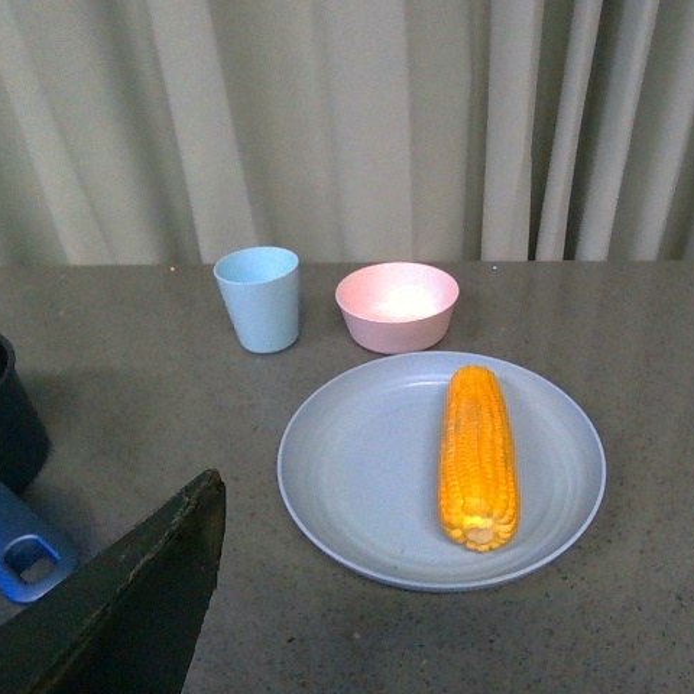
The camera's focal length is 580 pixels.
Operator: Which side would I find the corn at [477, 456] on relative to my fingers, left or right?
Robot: right
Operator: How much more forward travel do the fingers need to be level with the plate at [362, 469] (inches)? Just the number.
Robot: 9.5
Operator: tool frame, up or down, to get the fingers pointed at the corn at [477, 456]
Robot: down
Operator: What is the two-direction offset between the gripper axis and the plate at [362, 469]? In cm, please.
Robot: 4.6 to the left, 20.8 down
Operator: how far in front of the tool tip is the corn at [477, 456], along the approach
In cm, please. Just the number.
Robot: 20.6
